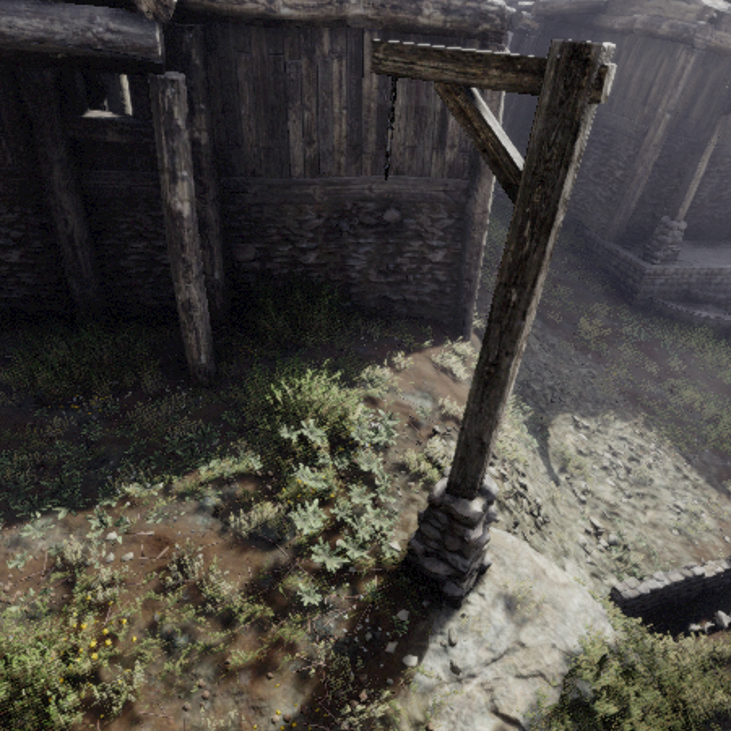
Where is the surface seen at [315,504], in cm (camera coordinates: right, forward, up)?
(-55, 560, -155)

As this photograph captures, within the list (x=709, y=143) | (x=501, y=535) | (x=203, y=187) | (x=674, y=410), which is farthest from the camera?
(x=709, y=143)

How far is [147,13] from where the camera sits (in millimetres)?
5943

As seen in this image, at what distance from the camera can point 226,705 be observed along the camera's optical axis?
4163 mm

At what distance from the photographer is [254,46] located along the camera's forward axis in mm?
8182

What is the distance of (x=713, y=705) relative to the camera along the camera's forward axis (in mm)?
4692

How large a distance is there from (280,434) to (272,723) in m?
3.44

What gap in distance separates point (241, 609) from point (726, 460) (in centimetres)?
1151

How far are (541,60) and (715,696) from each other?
574 centimetres

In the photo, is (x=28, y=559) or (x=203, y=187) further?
(x=203, y=187)

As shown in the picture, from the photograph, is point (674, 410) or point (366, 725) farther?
point (674, 410)

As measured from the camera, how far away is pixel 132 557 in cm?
533

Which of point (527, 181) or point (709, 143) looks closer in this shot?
point (527, 181)

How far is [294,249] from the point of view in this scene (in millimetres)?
9724

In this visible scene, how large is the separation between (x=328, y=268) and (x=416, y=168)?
234cm

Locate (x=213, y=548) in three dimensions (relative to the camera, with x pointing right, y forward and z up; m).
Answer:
(-1.66, 5.53, -2.02)

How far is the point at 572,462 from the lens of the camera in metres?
10.7

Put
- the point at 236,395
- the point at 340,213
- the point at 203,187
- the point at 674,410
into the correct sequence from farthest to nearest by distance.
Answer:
the point at 674,410
the point at 340,213
the point at 203,187
the point at 236,395

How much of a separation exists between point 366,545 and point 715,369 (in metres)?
12.7

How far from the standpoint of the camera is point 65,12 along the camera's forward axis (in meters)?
5.91

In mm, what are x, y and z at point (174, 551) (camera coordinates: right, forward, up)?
(-2062, 5455, -2029)

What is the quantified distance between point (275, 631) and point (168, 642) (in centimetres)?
96

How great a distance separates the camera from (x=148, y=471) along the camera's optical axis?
6351 mm
